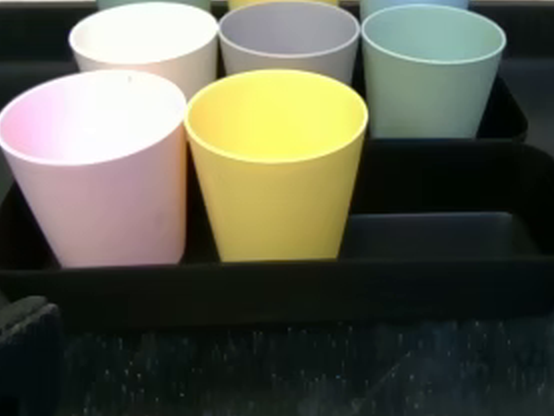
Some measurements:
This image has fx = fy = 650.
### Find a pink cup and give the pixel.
x=97, y=167

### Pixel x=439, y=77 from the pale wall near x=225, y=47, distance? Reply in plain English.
There isn't a pale wall in this view.

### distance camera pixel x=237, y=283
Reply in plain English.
It's about 10.7 inches away.

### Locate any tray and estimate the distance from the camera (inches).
x=515, y=261, 10.2 inches

